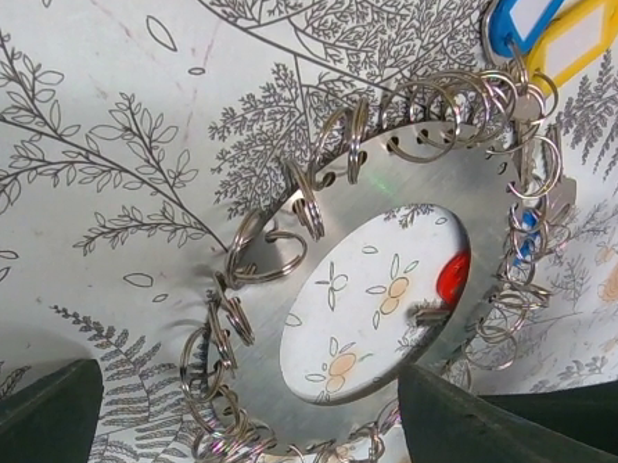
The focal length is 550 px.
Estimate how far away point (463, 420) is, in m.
0.103
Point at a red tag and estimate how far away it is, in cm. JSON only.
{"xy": [452, 279], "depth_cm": 22.1}
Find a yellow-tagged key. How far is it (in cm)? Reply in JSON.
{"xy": [582, 33], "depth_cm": 17.7}
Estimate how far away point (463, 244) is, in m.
0.211
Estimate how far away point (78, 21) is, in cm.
10.4
